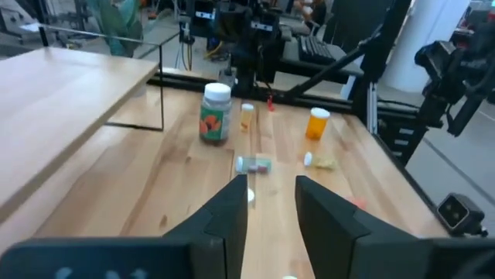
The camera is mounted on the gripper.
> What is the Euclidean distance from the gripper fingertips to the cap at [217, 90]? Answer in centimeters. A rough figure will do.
about 43 cm
